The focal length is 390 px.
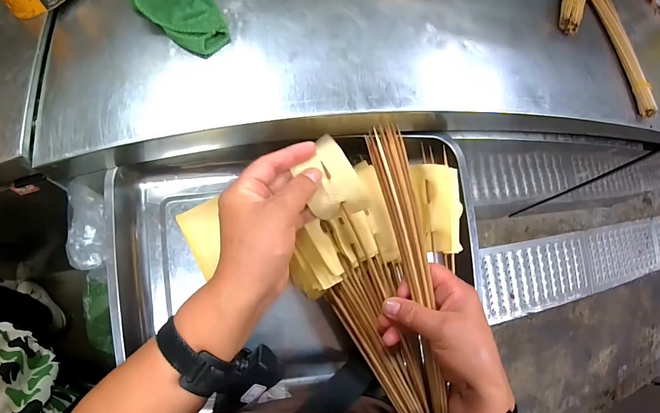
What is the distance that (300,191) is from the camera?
0.935 ft

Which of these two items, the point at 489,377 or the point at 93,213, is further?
the point at 93,213

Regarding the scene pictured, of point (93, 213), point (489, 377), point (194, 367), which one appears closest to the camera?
point (194, 367)

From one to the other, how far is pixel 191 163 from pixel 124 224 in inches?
4.56

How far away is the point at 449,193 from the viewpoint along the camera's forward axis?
38.3 centimetres

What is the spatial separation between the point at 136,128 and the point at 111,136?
0.080 ft

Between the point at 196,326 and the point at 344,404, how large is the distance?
0.479 ft

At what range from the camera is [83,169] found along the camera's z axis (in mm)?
359

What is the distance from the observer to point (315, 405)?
29.1 centimetres

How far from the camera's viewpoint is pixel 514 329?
1.14m

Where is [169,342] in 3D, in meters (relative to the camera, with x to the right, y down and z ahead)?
(-0.114, 0.096, 0.246)

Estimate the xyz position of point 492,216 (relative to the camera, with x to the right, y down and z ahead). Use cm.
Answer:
(55.9, 1.8, 124.0)

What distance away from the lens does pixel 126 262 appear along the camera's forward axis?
1.112 ft

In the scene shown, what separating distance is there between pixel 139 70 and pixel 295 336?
0.32m

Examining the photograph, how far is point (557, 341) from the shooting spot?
3.839ft

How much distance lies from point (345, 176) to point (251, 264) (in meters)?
0.11

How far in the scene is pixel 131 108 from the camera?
0.31m

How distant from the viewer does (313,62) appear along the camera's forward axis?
35.0 centimetres

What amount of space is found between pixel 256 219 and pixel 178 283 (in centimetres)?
17.0

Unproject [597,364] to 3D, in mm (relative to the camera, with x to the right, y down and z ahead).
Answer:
(1118, 572, 1184)

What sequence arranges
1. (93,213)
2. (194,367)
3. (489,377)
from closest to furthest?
1. (194,367)
2. (489,377)
3. (93,213)

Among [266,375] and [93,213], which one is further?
[93,213]
